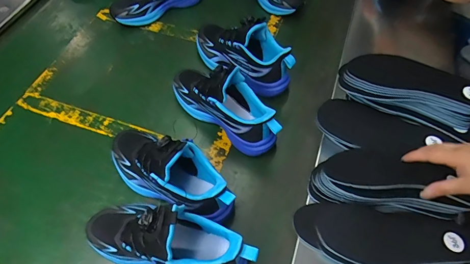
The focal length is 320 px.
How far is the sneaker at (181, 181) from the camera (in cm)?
50.4
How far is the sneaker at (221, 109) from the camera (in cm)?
57.9
